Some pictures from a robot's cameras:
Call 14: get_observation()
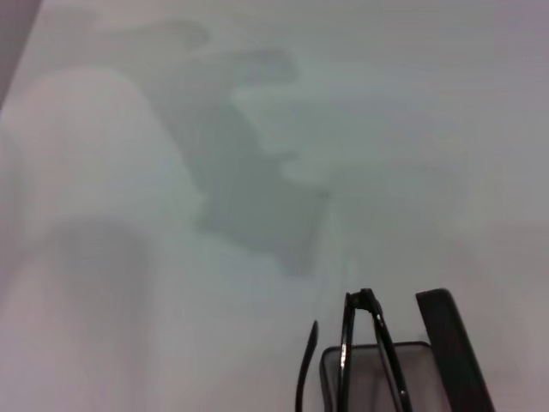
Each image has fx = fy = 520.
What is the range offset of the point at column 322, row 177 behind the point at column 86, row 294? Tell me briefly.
My estimate is 8.6 centimeters.
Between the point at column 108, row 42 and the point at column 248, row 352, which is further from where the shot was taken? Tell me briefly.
the point at column 108, row 42
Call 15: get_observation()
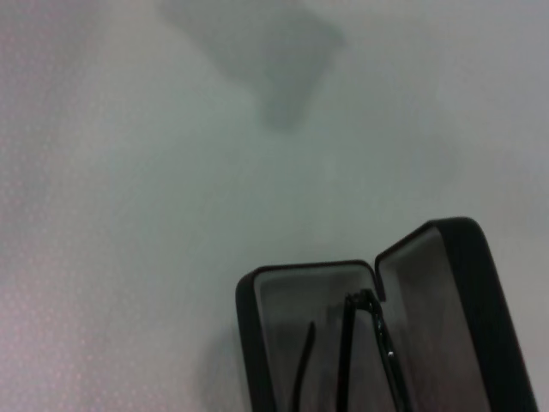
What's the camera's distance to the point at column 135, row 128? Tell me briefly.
Depth: 23.3 centimeters.
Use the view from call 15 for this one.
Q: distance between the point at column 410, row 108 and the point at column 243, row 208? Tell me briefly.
About 12.9 centimeters.
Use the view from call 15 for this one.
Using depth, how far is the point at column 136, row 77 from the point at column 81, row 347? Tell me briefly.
Straight line: 12.1 centimeters.
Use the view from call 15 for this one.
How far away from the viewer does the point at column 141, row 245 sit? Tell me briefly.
21.8 centimeters or so.
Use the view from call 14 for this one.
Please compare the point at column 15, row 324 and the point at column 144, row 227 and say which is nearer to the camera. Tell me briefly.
The point at column 15, row 324 is the nearer one.
